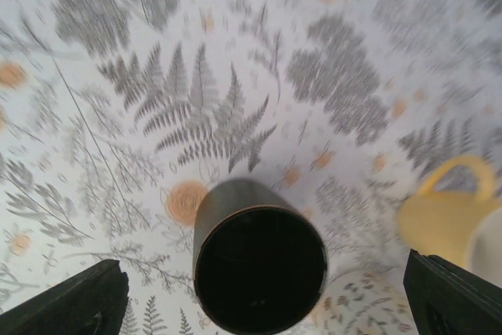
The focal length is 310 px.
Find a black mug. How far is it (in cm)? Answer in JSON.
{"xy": [259, 249], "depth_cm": 28.9}
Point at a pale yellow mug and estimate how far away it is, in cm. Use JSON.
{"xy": [490, 234], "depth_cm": 25.0}
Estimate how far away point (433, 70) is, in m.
0.316
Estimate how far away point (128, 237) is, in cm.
27.0
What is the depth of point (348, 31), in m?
0.293
